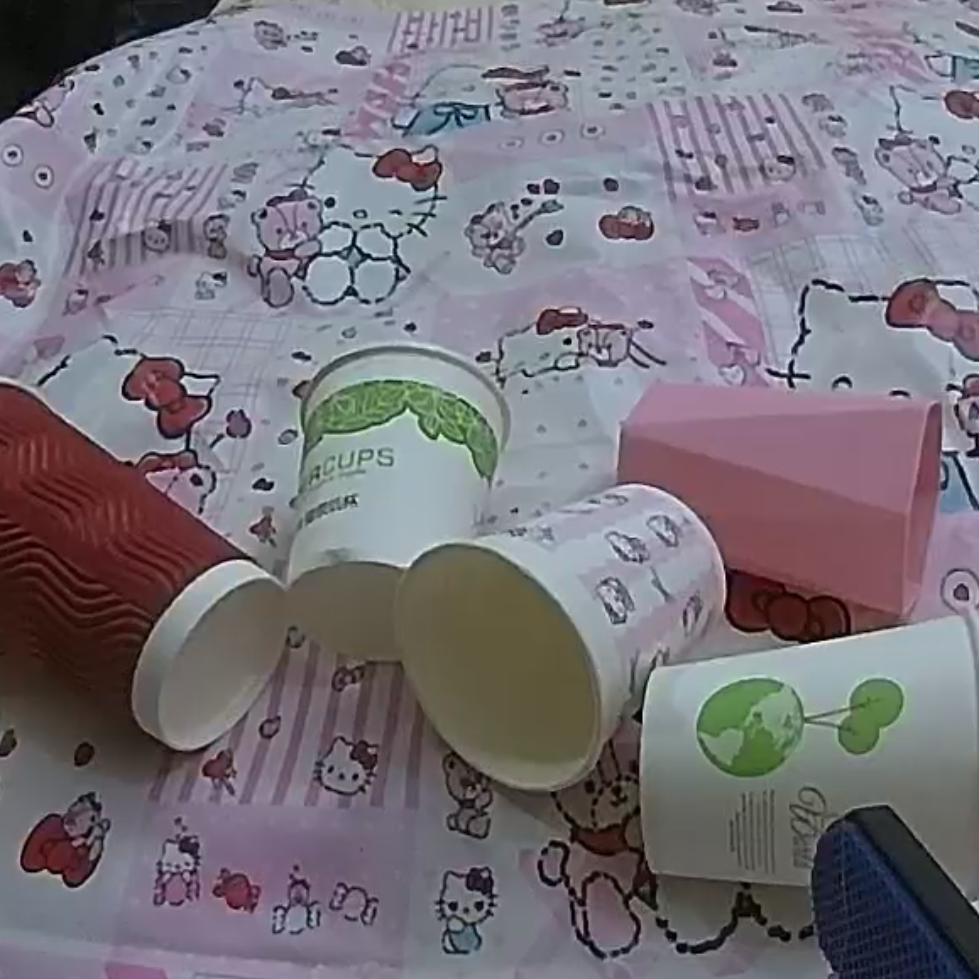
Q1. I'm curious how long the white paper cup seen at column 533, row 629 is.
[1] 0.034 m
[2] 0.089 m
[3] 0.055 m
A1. [2] 0.089 m

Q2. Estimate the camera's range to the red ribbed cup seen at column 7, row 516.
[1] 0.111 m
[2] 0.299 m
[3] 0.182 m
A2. [2] 0.299 m

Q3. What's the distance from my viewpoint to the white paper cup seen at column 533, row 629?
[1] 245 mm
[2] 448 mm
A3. [1] 245 mm

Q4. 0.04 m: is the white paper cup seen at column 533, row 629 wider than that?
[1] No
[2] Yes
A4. [2] Yes

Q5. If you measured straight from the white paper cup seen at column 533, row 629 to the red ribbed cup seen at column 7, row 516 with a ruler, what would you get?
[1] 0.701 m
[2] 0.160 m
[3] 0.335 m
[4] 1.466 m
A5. [2] 0.160 m

